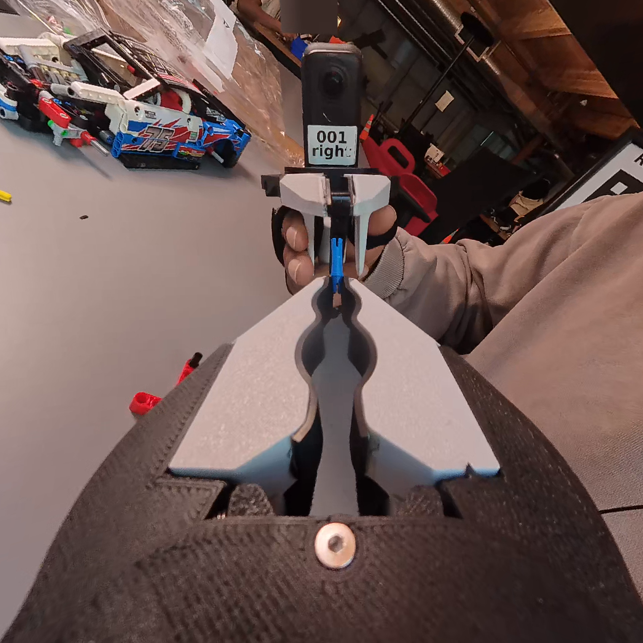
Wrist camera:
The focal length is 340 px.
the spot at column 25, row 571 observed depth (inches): 4.7
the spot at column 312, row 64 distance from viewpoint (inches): 9.3
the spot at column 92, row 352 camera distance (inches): 7.2
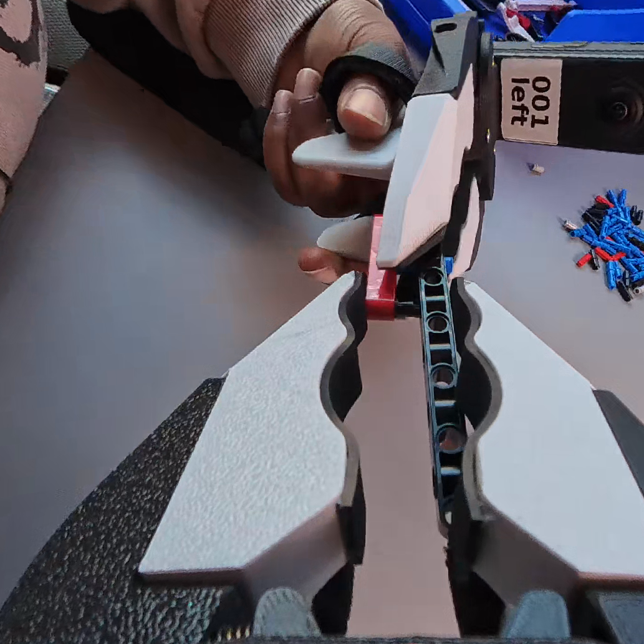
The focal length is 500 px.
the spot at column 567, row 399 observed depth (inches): 3.3
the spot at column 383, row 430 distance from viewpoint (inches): 9.8
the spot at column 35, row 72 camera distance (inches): 10.8
